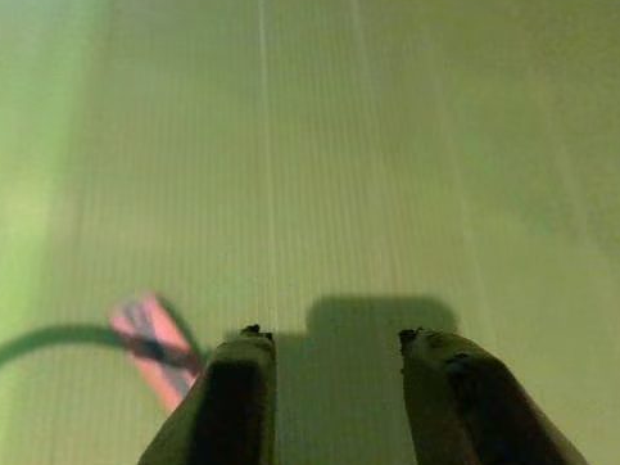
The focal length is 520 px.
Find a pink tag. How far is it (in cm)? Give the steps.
Pixel: (152, 325)
Edges: (135, 365), (184, 331)
Apparent size = sqrt((184 - 135)**2 + (365 - 331)**2) = 60 px
Actual size ~ 1.7 cm
Depth = focal length * actual size / apparent size = 520 * 1.7 / 60 = 14.7 cm
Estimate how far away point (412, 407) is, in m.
0.099
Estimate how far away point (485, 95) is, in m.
0.209
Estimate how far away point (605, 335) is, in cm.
16.6
